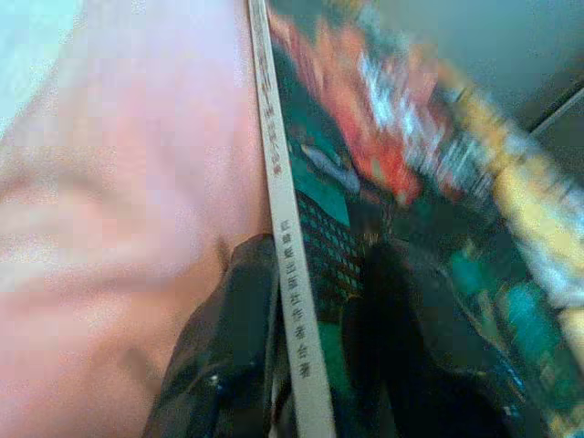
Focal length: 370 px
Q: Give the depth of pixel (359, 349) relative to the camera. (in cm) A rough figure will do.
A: It's about 8 cm away.
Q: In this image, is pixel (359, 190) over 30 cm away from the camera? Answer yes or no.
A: no
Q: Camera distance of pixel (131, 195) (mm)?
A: The depth is 89 mm.
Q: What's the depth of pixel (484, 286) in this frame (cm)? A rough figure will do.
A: Roughly 13 cm from the viewpoint.
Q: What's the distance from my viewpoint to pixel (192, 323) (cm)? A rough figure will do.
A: It's 7 cm away.
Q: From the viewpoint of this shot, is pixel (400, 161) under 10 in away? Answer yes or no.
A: yes
